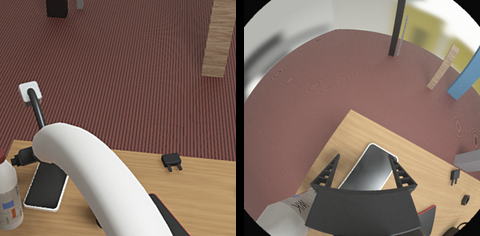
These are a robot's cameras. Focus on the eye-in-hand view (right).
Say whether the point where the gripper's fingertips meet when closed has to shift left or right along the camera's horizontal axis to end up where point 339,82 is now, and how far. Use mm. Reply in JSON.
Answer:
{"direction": "left", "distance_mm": 355}

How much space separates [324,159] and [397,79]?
63.01 inches

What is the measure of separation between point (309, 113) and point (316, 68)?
1070 mm

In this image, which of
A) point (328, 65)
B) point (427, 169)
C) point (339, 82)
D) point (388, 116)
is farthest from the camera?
point (328, 65)

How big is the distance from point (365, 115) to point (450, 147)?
1.437m

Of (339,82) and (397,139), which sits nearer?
(397,139)

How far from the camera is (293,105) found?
3.933 ft

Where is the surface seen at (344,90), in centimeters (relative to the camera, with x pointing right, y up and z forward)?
(-26.2, 40.3, 129.4)

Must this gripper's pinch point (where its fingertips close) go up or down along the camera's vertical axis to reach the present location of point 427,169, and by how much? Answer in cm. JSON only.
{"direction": "down", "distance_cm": 5.7}

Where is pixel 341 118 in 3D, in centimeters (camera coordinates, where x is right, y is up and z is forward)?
(-24.4, -0.8, 110.8)

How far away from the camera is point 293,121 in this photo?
1083mm

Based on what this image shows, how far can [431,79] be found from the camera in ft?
3.938

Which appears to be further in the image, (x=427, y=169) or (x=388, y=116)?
(x=388, y=116)

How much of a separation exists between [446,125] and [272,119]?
9.703 feet

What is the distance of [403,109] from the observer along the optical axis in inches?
46.01

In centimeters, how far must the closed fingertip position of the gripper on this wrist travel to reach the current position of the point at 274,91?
244.3

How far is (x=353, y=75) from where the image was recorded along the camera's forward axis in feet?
4.714

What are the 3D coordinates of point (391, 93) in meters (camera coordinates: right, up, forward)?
(0.444, 0.363, 1.281)

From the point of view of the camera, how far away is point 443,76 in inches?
64.18

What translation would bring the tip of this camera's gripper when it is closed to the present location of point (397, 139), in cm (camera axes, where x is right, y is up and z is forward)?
(7.2, 1.7, 4.1)

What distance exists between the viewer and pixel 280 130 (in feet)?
3.333

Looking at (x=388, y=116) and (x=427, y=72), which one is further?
(x=427, y=72)

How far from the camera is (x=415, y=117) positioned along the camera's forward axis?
1124 mm

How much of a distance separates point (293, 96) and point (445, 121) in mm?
2643

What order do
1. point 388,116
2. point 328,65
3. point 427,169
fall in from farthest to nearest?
1. point 328,65
2. point 388,116
3. point 427,169

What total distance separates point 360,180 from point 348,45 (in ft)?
9.711

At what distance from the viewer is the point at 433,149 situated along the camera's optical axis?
0.929m
